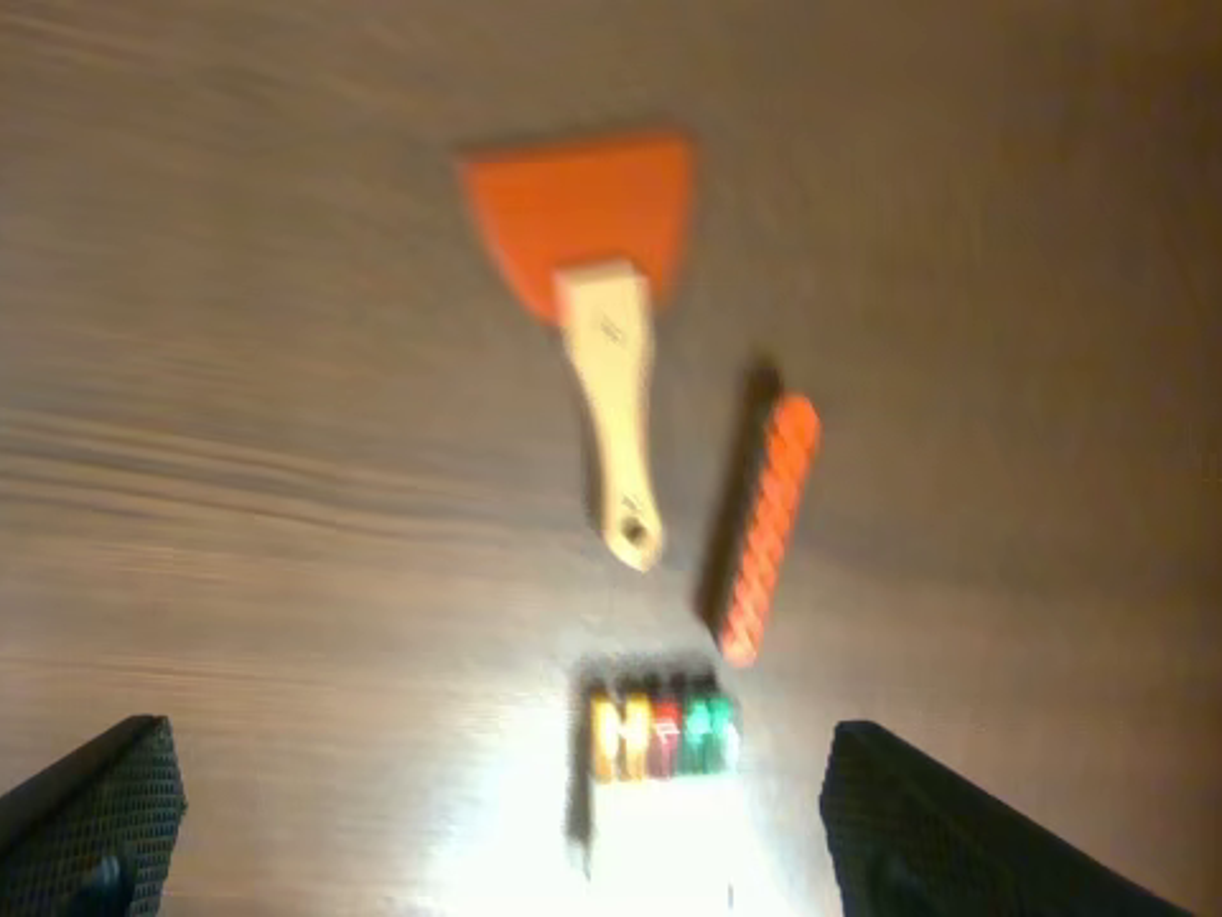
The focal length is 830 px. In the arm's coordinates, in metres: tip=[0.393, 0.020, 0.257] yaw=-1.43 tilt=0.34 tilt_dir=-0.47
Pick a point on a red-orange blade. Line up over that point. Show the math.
Red-orange blade: pixel (581, 202)
Spot straight below the gripper: (369, 444)
Gap right in the image: about 0.091 m
Gap up in the image: about 0.103 m
Image right, in the arm's axes = (cos(yaw), sin(yaw)) = (cos(-1.43), sin(-1.43)) = (0.140, -0.990)
Image up, in the arm's axes = (-sin(yaw), cos(yaw)) = (0.990, 0.140)
Move = gap right * image right + gap up * image up = 0.091 * (0.140, -0.990) + 0.103 * (0.990, 0.140) = (0.115, -0.076) m
New position = tip + move = (0.393, 0.020) + (0.115, -0.076) = (0.508, -0.056) m
Distance to move = sqrt(0.115^2 + (-0.076)^2) = 0.138 m
Lined up to begin with (within 0.02 m)? 0.138 >= 0.02, so no
